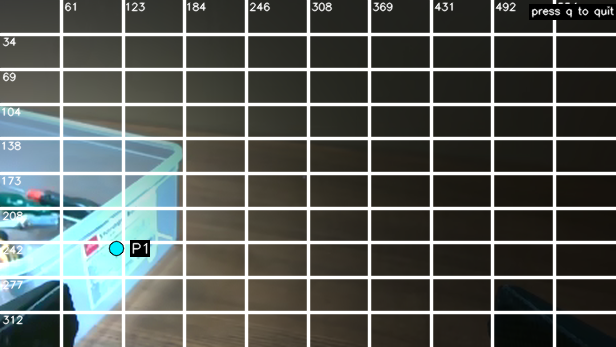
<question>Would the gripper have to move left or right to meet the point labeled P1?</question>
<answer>Left</answer>
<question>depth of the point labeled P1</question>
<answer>30.8 cm</answer>
